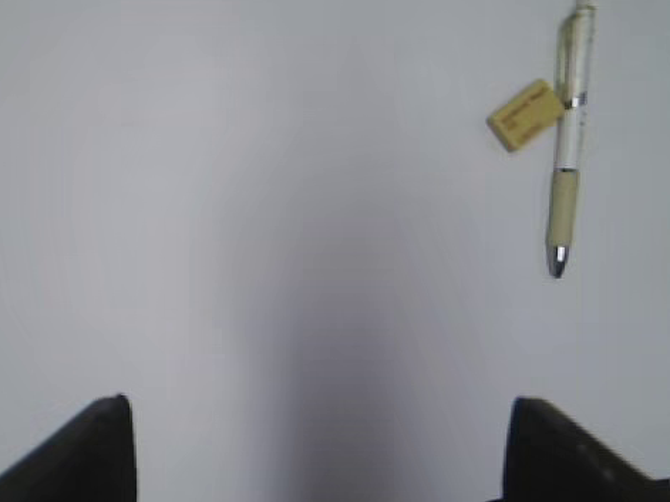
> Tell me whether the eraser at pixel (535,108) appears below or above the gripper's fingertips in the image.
Above
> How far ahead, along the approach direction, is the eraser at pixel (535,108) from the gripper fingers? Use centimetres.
About 24.4 centimetres
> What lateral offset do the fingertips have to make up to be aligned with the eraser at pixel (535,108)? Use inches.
Right: 4.3 inches
